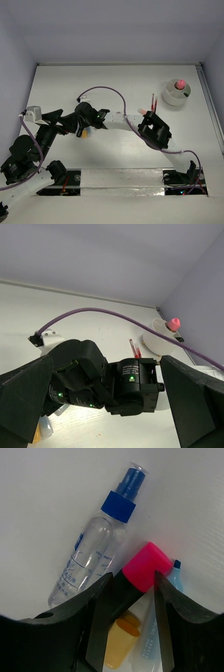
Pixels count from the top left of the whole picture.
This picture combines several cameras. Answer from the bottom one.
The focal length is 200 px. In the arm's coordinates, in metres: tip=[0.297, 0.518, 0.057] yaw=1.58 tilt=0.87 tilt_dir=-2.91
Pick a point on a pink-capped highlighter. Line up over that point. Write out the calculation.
Pink-capped highlighter: pixel (146, 563)
Where the gripper would land: (135, 575)
Offset right in the picture ≈ 0.008 m
Offset up in the picture ≈ 0.009 m
Picture right, in the arm's axes = (cos(yaw), sin(yaw)) = (cos(1.58), sin(1.58)) = (-0.009, 1.000)
Picture up, in the arm's axes = (-sin(yaw), cos(yaw)) = (-1.000, -0.009)
Move = offset right × picture right + offset up × picture up = 0.008 × (-0.009, 1.000) + 0.009 × (-1.000, -0.009) = (-0.009, 0.008) m
Goal = tip + move = (0.297, 0.518) + (-0.009, 0.008) = (0.288, 0.526) m
Distance to move = √((-0.009)² + 0.008²) = 0.012 m
Lined up before moving (within 0.02 m)? 0.012 < 0.02, so yes
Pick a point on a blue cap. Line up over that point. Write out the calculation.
Blue cap: pixel (118, 506)
Where the gripper would land: (135, 575)
Offset right in the picture ≈ -0.011 m
Offset up in the picture ≈ 0.051 m
Picture right, in the arm's axes = (cos(yaw), sin(yaw)) = (cos(1.58), sin(1.58)) = (-0.009, 1.000)
Picture up, in the arm's axes = (-sin(yaw), cos(yaw)) = (-1.000, -0.009)
Move = offset right × picture right + offset up × picture up = -0.011 × (-0.009, 1.000) + 0.051 × (-1.000, -0.009) = (-0.051, -0.011) m
Goal = tip + move = (0.297, 0.518) + (-0.051, -0.011) = (0.246, 0.507) m
Distance to move = √((-0.051)² + (-0.011)²) = 0.052 m
Lined up before moving (within 0.02 m)? 0.052 ≥ 0.02, so no
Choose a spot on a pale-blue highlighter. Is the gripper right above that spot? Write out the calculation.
Pale-blue highlighter: pixel (174, 575)
Where the gripper would land: (135, 575)
Offset right in the picture ≈ 0.029 m
Offset up in the picture ≈ -0.001 m
Picture right, in the arm's axes = (cos(yaw), sin(yaw)) = (cos(1.58), sin(1.58)) = (-0.009, 1.000)
Picture up, in the arm's axes = (-sin(yaw), cos(yaw)) = (-1.000, -0.009)
Move = offset right × picture right + offset up × picture up = 0.029 × (-0.009, 1.000) + (-0.001) × (-1.000, -0.009) = (0.001, 0.029) m
Goal = tip + move = (0.297, 0.518) + (0.001, 0.029) = (0.298, 0.547) m
Distance to move = √(0.001² + 0.029²) = 0.029 m
Lined up (within 0.02 m)? 0.029 ≥ 0.02, so no
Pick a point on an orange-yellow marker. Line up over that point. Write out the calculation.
Orange-yellow marker: pixel (121, 638)
Where the gripper would land: (135, 575)
Offset right in the picture ≈ -0.013 m
Offset up in the picture ≈ -0.053 m
Picture right, in the arm's axes = (cos(yaw), sin(yaw)) = (cos(1.58), sin(1.58)) = (-0.009, 1.000)
Picture up, in the arm's axes = (-sin(yaw), cos(yaw)) = (-1.000, -0.009)
Move = offset right × picture right + offset up × picture up = -0.013 × (-0.009, 1.000) + (-0.053) × (-1.000, -0.009) = (0.053, -0.013) m
Goal = tip + move = (0.297, 0.518) + (0.053, -0.013) = (0.350, 0.505) m
Distance to move = √(0.053² + (-0.013)²) = 0.055 m
Lined up before moving (within 0.02 m)? 0.055 ≥ 0.02, so no
